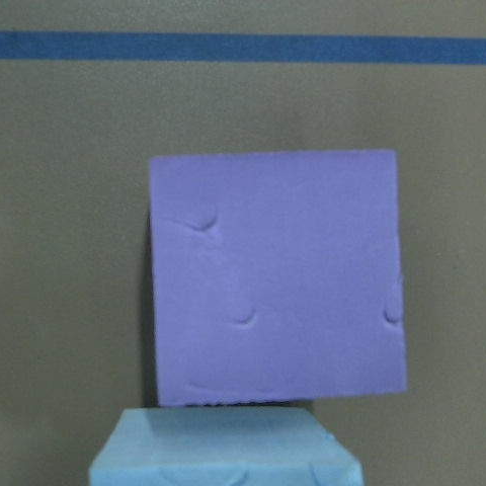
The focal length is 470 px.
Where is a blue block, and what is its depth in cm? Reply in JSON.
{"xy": [224, 452], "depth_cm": 10.7}
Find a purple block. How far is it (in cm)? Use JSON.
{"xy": [276, 278], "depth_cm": 10.4}
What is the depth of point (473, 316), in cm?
17.1
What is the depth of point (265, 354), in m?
0.10
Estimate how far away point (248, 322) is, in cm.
10.4
